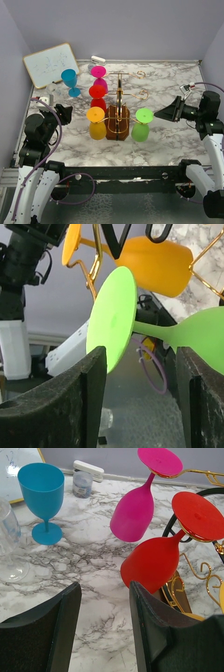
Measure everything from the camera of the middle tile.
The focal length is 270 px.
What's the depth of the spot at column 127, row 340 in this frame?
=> I'd estimate 15.5 centimetres.
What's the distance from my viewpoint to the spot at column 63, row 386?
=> Its depth is about 9.4 centimetres.
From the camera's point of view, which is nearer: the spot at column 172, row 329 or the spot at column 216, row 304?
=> It's the spot at column 172, row 329.
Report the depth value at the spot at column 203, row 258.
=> I'd estimate 52.7 centimetres.
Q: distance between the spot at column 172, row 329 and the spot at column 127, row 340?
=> Approximately 7.0 centimetres.
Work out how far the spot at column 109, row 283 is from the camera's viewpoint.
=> 19.8 centimetres or so.
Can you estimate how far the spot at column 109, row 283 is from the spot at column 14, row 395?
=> Roughly 54.8 centimetres.
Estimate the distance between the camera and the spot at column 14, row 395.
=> Around 67.0 centimetres.
